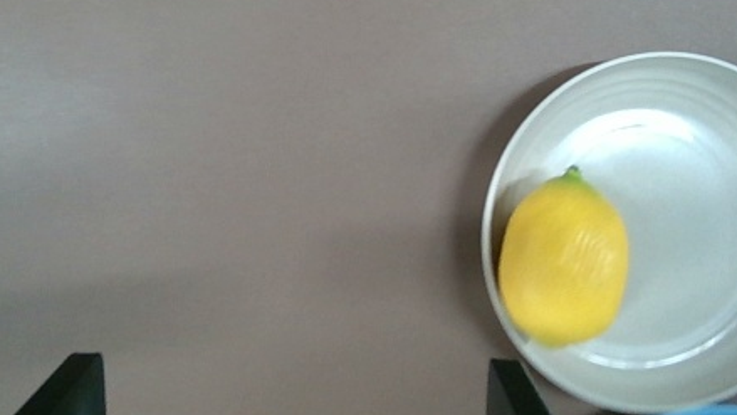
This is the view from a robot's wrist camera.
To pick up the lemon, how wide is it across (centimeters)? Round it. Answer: 7 centimeters.
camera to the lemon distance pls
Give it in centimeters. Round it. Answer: 31 centimeters.
